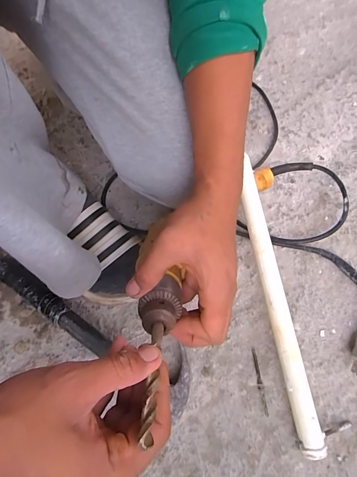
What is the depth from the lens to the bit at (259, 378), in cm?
38.3
